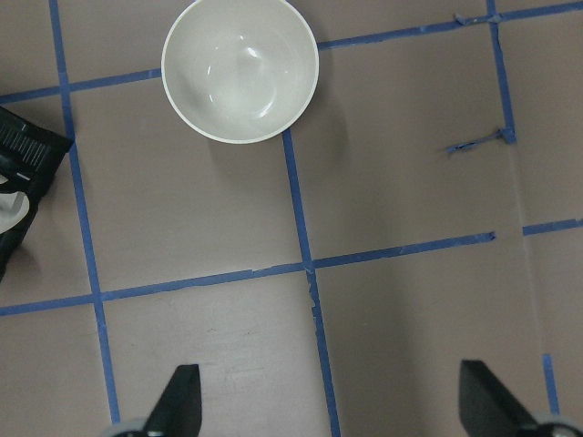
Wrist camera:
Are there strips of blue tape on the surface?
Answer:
Yes, blue tape forms a grid of lines on the surface.
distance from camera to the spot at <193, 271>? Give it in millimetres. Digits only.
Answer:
477
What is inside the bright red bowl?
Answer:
The bowl is white, not red, and empty.
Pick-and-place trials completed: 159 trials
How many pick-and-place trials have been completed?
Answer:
159 trials have been completed.
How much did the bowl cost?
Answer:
Can't tell from the photo.
